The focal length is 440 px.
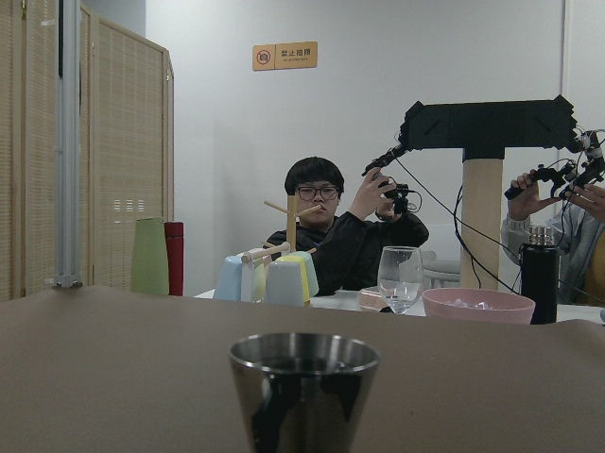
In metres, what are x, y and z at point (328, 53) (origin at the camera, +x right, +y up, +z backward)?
(0.147, 1.022, -2.553)

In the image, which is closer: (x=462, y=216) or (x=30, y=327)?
(x=30, y=327)

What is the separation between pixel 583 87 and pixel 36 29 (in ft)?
8.116

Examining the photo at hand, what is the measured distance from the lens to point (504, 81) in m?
2.379

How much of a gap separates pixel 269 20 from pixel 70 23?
2024 millimetres

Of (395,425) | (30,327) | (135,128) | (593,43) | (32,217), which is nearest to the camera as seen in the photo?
(395,425)

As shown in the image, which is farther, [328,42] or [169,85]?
[328,42]

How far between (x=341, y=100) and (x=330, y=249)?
1.544 m

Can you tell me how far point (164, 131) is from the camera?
1990mm

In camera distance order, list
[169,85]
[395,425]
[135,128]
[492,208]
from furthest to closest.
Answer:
1. [169,85]
2. [135,128]
3. [492,208]
4. [395,425]

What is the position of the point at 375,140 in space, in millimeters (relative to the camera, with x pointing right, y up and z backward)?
(416, 510, -2520)

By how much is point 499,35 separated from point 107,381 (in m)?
2.598

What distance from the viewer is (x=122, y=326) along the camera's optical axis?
2.287 ft

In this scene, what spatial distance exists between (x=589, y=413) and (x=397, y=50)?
2415mm

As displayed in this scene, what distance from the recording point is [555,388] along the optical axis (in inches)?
17.79

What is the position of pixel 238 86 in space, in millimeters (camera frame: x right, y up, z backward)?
(-389, 864, -2658)

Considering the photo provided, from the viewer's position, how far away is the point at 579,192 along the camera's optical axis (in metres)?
1.130

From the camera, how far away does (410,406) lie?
16.19 inches

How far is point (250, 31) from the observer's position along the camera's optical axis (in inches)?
103.64

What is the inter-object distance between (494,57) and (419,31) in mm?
434

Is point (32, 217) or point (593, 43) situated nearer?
point (32, 217)

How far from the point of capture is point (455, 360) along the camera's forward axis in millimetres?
539

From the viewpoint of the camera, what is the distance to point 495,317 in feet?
2.426
